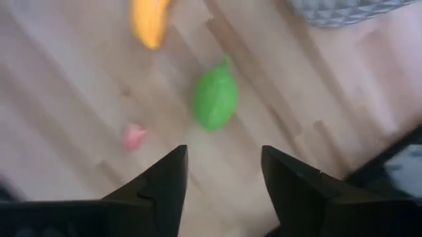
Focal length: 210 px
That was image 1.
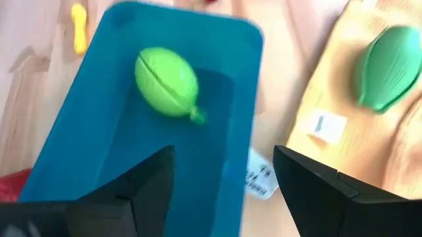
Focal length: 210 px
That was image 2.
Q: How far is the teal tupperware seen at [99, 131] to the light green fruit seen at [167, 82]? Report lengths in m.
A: 0.073 m.
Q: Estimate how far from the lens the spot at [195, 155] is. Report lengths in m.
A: 0.197 m.
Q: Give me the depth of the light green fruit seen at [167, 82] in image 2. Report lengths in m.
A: 0.171 m.
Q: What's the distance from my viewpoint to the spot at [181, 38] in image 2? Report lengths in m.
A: 0.197 m.
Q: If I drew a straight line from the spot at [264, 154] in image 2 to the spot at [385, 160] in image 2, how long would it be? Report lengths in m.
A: 0.104 m.
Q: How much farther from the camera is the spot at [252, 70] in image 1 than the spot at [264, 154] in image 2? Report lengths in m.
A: 0.062 m.
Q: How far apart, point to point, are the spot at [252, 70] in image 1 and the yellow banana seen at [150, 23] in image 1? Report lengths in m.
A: 0.126 m.
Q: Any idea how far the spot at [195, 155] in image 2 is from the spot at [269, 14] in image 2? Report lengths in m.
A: 0.192 m.
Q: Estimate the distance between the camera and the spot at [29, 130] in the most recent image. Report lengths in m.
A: 0.199 m.
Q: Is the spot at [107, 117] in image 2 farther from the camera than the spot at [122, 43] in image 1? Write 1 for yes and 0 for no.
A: 0
